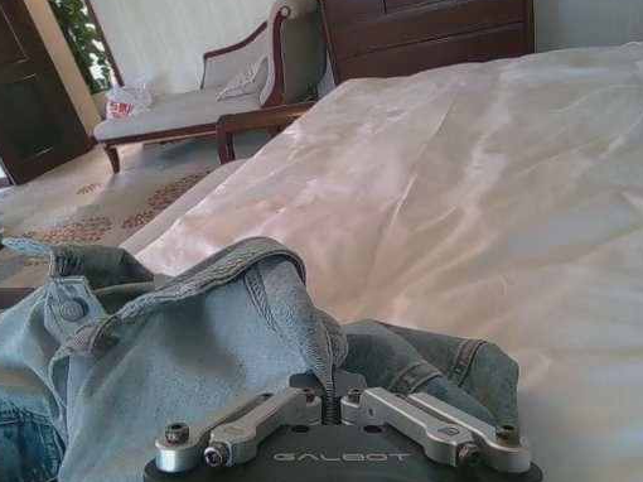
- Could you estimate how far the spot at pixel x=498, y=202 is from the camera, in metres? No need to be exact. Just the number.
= 0.69
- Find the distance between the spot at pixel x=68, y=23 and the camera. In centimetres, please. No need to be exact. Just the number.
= 517
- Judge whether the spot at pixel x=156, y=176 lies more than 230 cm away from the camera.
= Yes
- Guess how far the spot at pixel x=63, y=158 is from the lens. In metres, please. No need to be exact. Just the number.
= 4.71
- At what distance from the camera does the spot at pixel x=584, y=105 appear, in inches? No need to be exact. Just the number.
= 40
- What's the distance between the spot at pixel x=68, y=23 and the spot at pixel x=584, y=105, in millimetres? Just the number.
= 5615
